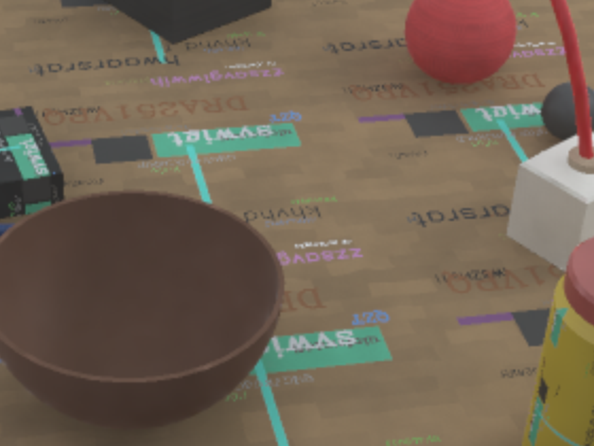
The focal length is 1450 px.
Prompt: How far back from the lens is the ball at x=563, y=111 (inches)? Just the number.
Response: 38.3

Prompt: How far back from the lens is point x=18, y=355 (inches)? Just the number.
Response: 27.1

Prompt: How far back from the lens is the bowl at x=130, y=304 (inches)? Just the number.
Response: 31.9

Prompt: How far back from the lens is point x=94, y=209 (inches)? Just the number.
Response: 31.5

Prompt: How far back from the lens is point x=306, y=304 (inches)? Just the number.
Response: 33.0

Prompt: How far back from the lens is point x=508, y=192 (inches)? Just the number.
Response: 37.2

